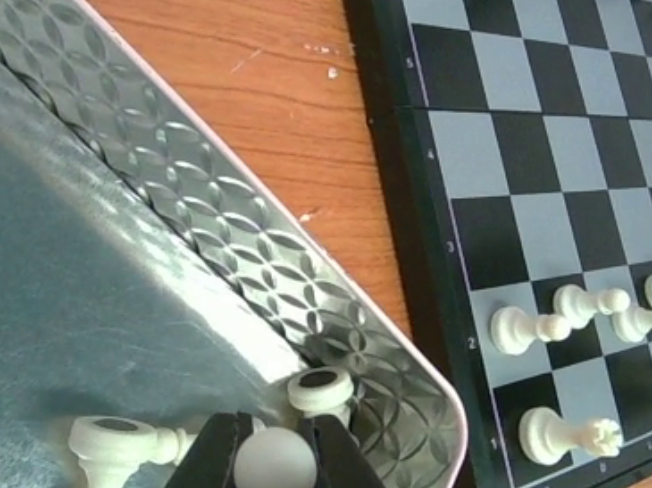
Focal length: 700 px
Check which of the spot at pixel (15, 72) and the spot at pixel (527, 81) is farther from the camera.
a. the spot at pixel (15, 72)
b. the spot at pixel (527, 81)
b
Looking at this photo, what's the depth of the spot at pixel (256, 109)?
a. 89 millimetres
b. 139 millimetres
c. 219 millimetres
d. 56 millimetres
c
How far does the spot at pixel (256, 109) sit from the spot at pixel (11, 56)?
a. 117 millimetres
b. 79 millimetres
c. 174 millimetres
b
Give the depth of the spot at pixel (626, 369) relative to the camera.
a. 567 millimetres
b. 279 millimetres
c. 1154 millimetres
b
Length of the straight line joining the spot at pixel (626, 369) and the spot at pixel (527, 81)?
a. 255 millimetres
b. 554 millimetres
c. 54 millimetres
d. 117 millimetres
d
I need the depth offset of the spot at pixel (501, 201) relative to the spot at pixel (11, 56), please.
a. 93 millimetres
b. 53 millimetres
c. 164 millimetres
a
